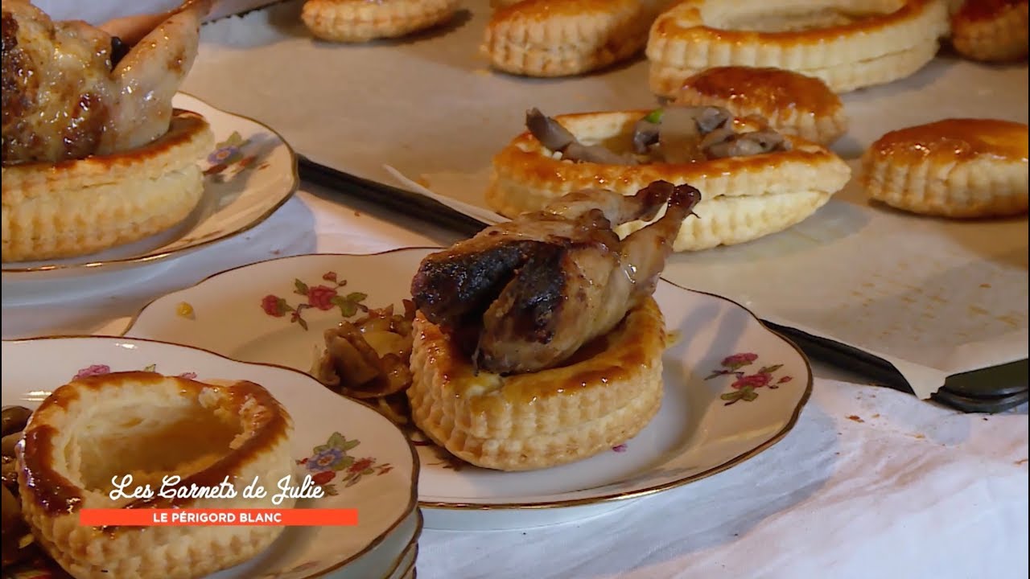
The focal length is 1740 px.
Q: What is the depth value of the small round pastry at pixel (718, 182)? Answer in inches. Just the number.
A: 31.2
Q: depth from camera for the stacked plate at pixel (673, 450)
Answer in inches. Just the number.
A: 23.9
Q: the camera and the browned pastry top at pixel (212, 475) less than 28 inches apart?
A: yep
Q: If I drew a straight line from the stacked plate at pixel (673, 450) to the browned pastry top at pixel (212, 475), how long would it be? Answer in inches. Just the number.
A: 7.1
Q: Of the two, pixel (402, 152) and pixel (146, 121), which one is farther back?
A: pixel (402, 152)
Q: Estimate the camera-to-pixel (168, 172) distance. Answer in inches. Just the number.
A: 29.2
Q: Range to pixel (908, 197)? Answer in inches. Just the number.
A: 33.5
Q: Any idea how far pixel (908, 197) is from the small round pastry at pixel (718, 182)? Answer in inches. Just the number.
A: 4.5
